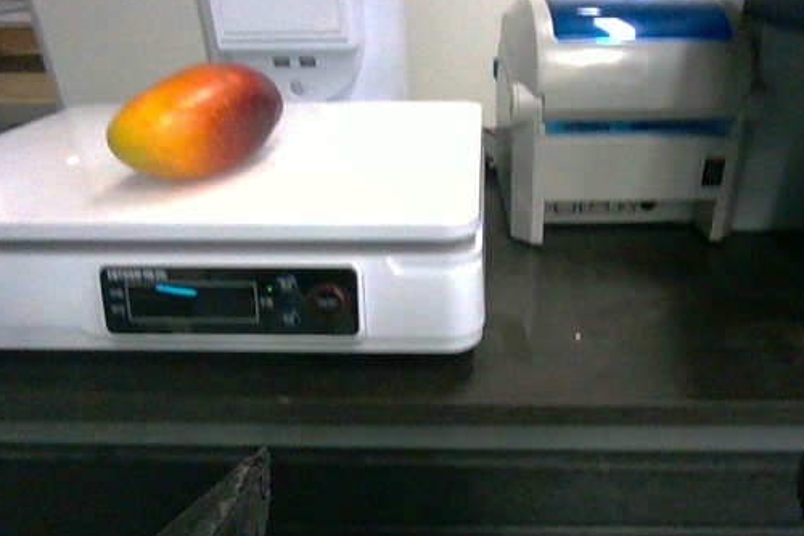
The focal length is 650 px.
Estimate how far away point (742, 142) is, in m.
0.47
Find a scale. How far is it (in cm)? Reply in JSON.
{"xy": [338, 242], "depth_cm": 32.0}
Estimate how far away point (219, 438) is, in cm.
34.6
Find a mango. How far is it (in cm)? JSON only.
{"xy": [206, 116], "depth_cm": 34.8}
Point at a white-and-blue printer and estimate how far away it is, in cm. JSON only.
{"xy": [624, 87], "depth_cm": 44.6}
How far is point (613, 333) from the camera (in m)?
0.40
